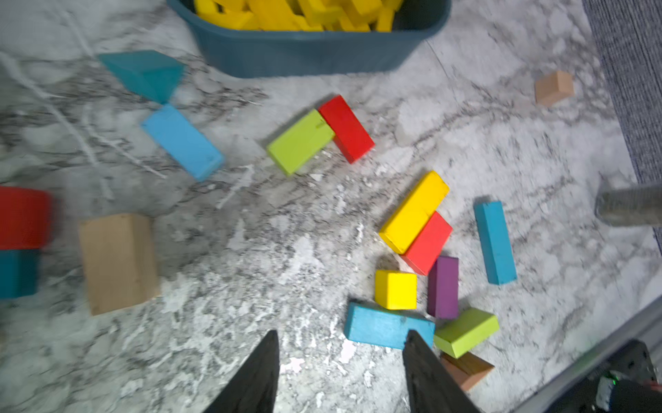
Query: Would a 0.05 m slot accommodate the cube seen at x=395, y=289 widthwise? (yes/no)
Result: yes
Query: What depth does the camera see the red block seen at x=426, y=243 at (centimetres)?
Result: approximately 23.4 cm
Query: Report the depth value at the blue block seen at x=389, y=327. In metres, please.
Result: approximately 0.214 m
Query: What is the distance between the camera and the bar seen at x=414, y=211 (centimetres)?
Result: approximately 23.3 cm
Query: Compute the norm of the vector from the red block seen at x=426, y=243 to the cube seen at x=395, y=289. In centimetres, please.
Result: approximately 5.9 cm
